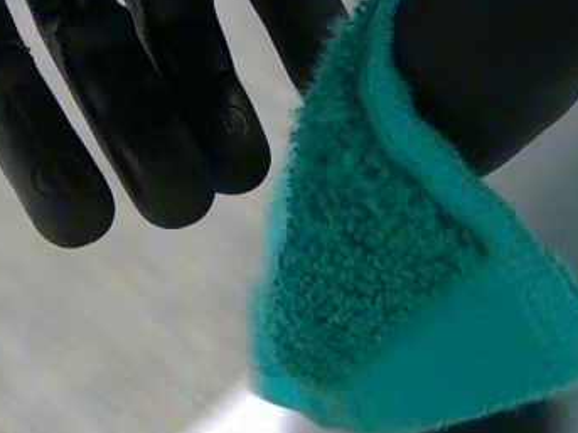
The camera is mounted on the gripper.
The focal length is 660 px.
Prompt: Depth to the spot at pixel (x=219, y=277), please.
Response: Estimated at 59.7 centimeters.

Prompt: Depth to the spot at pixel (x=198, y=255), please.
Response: Estimated at 59.1 centimeters.

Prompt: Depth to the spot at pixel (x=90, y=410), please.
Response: Estimated at 57.4 centimeters.

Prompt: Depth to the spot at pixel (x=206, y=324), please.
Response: Estimated at 59.6 centimeters.

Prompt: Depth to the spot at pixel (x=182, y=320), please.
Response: Estimated at 59.0 centimeters.

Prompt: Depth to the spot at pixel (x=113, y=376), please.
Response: Estimated at 57.7 centimeters.

